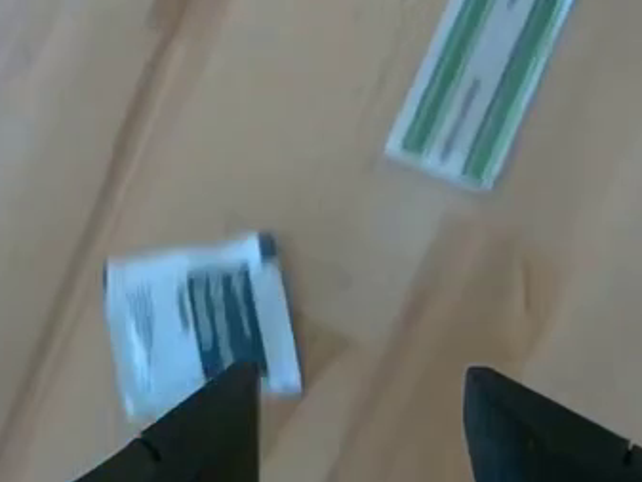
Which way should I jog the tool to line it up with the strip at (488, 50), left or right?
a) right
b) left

a) right

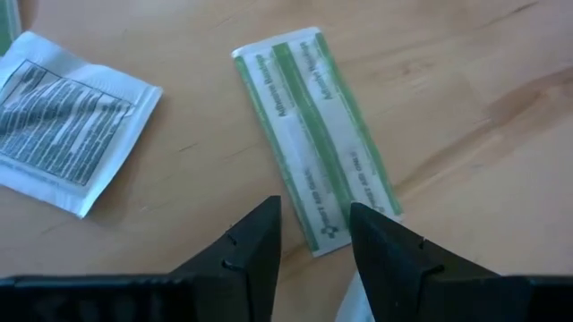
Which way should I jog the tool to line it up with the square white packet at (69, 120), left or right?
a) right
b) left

b) left

